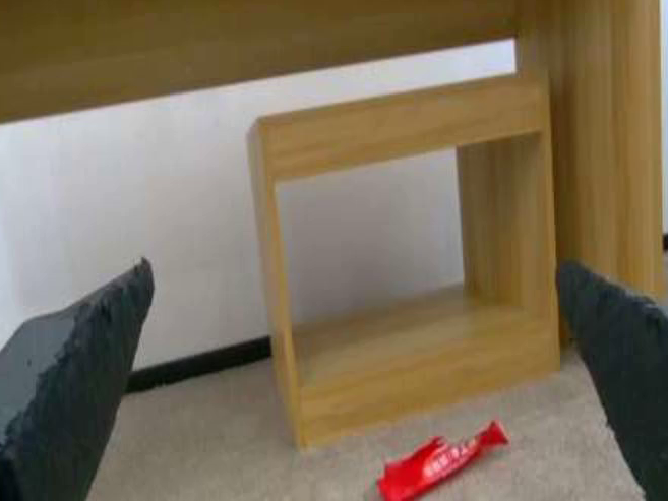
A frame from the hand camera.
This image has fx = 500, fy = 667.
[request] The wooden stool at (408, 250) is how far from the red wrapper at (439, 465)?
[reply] About 76.0 cm.
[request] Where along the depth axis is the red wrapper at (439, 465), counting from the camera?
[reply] About 76.5 cm.
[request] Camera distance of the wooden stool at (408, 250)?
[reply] About 148.0 cm.
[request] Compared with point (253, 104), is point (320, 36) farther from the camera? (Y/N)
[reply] N.
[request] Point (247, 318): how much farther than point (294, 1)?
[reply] About 31.5 cm.
